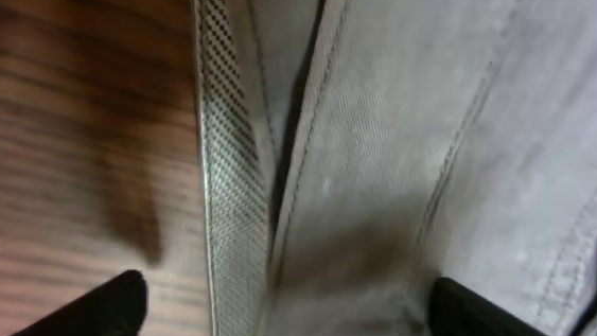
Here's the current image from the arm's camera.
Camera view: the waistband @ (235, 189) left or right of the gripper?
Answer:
left
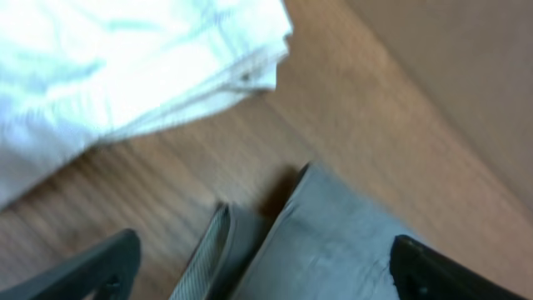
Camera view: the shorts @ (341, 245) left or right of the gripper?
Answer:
right
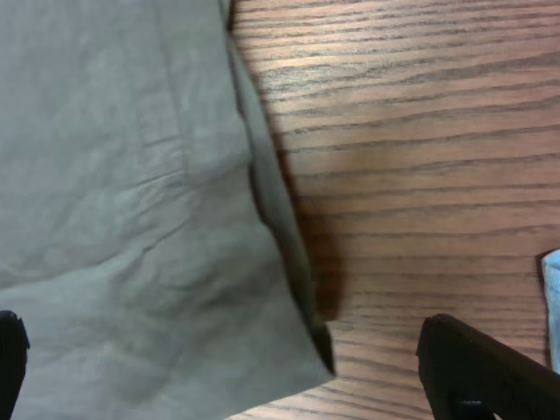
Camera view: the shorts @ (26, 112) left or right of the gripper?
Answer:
left
